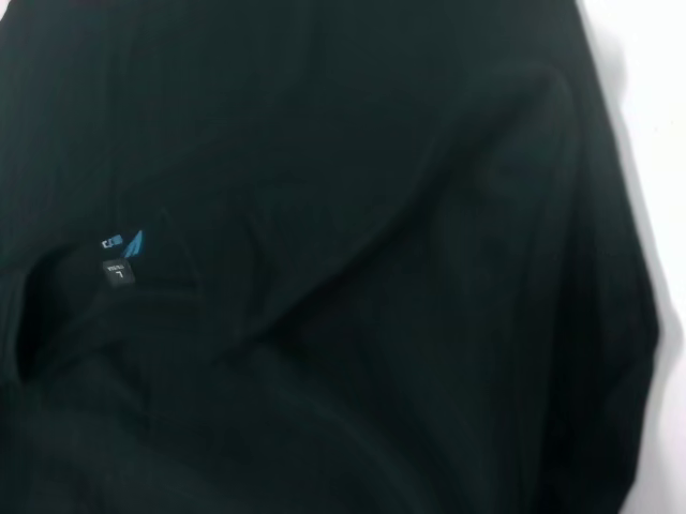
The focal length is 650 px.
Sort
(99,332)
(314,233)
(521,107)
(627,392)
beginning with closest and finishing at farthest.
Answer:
1. (627,392)
2. (521,107)
3. (314,233)
4. (99,332)

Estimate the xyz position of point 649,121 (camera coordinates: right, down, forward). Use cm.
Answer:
(9.7, -4.5, 21.2)

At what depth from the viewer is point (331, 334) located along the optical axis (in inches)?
10.41

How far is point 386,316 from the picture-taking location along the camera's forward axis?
0.825ft

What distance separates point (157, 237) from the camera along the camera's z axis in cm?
35.1

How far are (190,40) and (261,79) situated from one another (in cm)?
7.8

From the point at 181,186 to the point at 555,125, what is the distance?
204mm

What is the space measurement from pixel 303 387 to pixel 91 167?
235 millimetres

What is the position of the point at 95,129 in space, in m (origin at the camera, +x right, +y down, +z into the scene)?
(-0.164, -0.084, 0.423)

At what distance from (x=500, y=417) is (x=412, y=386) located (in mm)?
35

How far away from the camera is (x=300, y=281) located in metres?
0.282

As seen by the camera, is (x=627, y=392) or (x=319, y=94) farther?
(x=319, y=94)

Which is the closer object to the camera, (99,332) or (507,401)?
(507,401)

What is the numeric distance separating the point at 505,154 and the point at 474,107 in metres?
0.024

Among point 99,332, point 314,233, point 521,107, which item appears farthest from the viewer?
point 99,332

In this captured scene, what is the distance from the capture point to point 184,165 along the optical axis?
0.355 m

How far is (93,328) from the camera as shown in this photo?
1.194ft

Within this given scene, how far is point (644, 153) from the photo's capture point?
0.690 feet

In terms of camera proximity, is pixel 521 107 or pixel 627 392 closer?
pixel 627 392

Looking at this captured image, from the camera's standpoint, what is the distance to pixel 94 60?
1.469ft

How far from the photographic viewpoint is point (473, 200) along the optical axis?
0.243 meters

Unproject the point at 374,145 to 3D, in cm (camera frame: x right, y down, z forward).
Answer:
(1.1, -4.9, 27.7)

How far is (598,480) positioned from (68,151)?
383 millimetres
